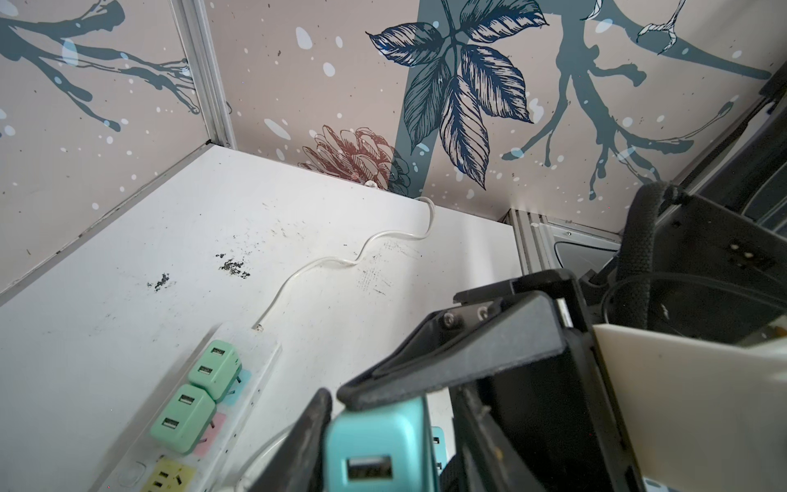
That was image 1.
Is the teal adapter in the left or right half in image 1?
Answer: left
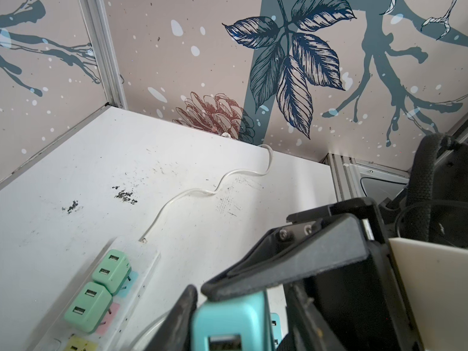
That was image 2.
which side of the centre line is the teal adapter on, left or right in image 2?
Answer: left
